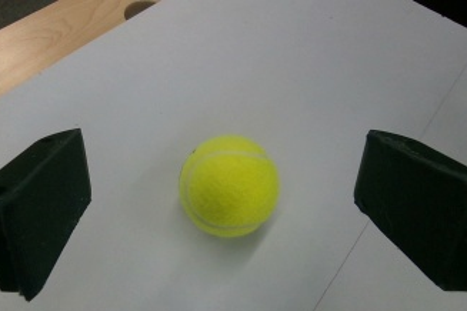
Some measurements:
For the ball, the width is 0.063m.
The estimated depth of the ball from the camera is 0.179m.
